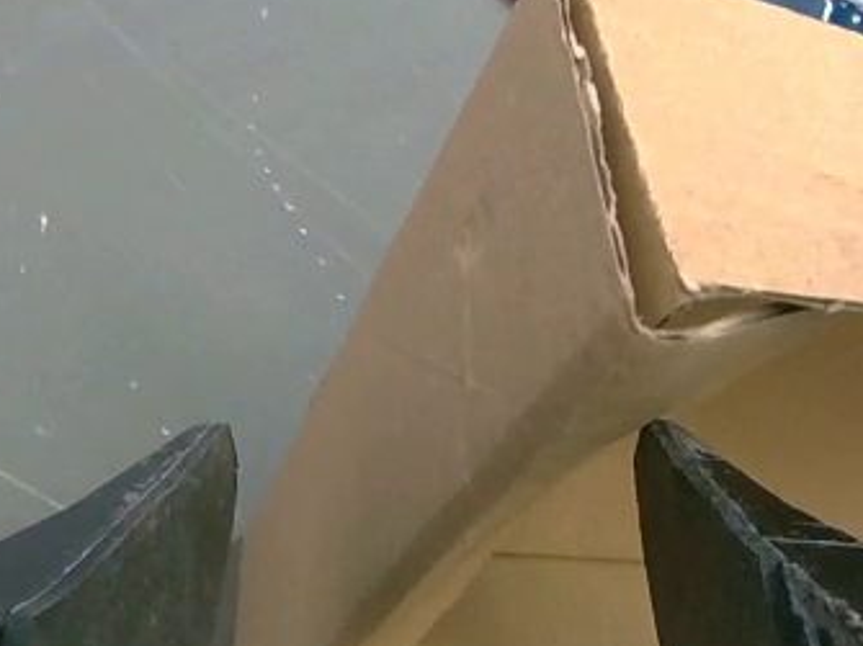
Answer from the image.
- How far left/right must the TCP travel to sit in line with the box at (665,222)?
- Right by 24 millimeters.
